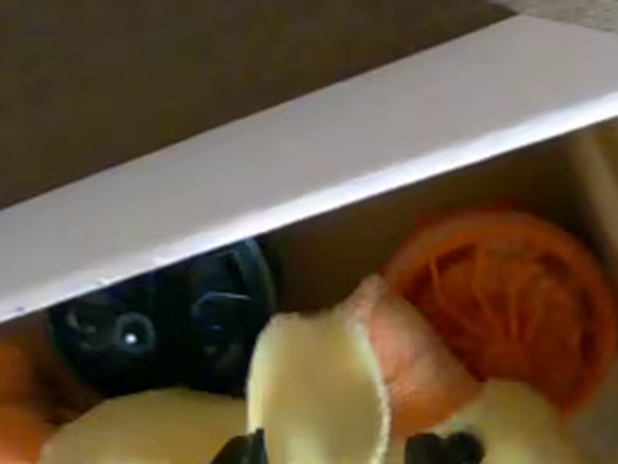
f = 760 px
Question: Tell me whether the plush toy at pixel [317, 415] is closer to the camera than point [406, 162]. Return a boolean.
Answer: False

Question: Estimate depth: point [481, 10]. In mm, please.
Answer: Approximately 163 millimetres.

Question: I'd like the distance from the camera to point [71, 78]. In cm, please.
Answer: Approximately 18 centimetres.

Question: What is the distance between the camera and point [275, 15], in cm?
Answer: Approximately 17 centimetres.

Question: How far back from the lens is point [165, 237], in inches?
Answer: Approximately 3 inches.

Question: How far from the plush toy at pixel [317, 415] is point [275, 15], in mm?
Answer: Approximately 97 millimetres.

